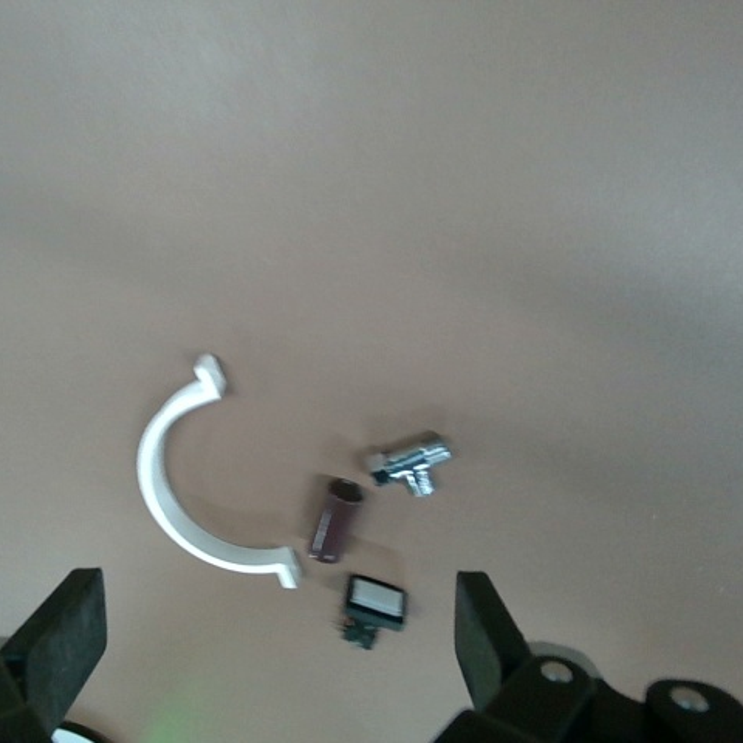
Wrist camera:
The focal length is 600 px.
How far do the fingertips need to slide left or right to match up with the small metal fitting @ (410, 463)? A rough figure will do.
8 cm right
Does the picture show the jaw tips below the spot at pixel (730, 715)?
No
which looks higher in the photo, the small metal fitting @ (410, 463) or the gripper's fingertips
The small metal fitting @ (410, 463)
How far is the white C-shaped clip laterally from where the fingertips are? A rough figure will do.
6 cm left
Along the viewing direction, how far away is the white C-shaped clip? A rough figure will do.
Around 49 cm
